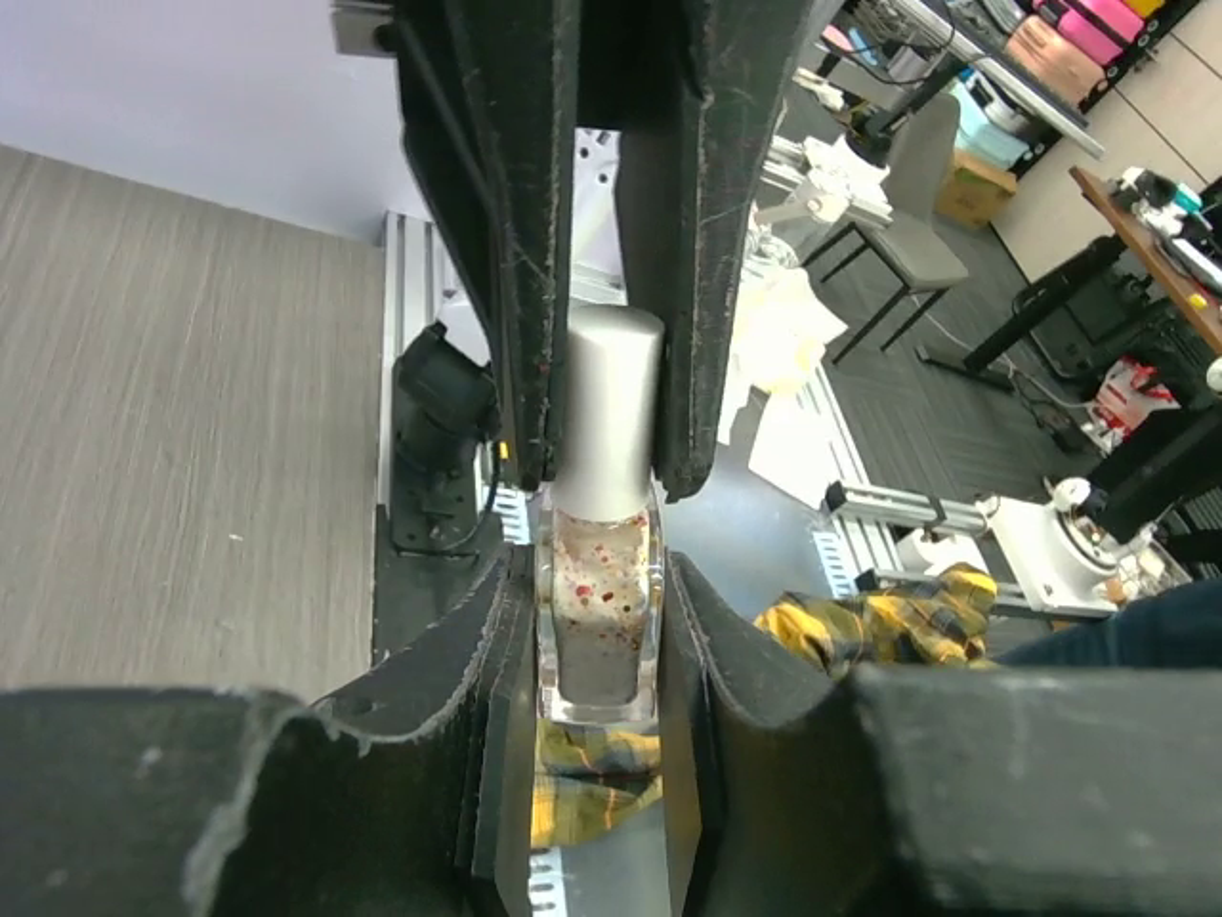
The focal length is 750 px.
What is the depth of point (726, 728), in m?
0.063
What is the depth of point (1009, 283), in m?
4.179
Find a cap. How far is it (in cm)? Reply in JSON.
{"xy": [613, 362], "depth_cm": 10.3}
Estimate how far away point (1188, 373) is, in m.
3.068
